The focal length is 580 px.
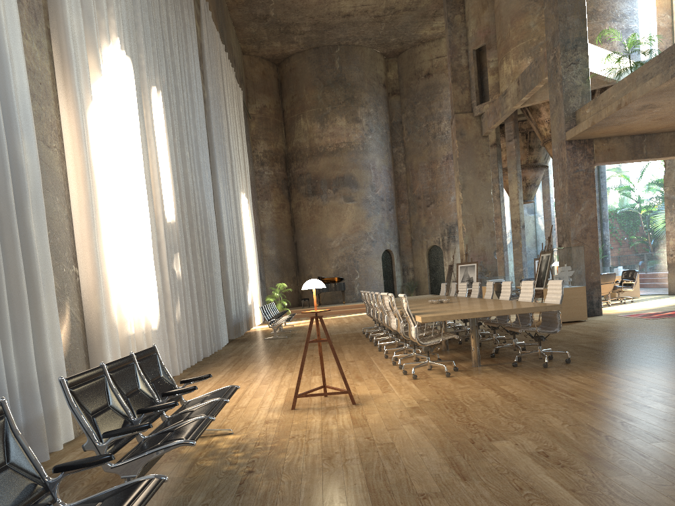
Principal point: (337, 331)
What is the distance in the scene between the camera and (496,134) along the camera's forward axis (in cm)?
2025

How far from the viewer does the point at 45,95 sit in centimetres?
545

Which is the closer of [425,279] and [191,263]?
[191,263]

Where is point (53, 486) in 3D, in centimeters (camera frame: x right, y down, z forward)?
(-127, 70, 260)

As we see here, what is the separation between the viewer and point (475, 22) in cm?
1861

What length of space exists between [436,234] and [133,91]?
20208 millimetres

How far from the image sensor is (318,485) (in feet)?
11.6

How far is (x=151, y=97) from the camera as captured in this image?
8585mm

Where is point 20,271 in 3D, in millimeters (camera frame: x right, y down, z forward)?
(-2320, -435, 4234)

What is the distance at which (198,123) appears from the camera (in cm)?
1221

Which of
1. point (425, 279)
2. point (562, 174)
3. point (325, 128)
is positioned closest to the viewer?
point (562, 174)

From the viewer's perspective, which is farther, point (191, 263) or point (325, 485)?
point (191, 263)

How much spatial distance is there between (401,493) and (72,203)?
449 centimetres

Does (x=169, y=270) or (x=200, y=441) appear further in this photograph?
(x=169, y=270)

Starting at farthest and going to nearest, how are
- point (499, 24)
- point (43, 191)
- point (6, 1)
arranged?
1. point (499, 24)
2. point (43, 191)
3. point (6, 1)

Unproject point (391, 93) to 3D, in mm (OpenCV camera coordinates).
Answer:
(2565, -11203, 27322)

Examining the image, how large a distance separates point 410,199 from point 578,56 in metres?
15.2

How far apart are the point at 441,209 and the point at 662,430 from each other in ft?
76.1

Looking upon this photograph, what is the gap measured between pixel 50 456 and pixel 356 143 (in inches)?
907

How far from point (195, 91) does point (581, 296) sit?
29.8 ft

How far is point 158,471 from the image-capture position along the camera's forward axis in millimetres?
4116

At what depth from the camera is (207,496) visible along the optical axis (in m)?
3.51

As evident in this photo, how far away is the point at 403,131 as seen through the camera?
90.1 ft
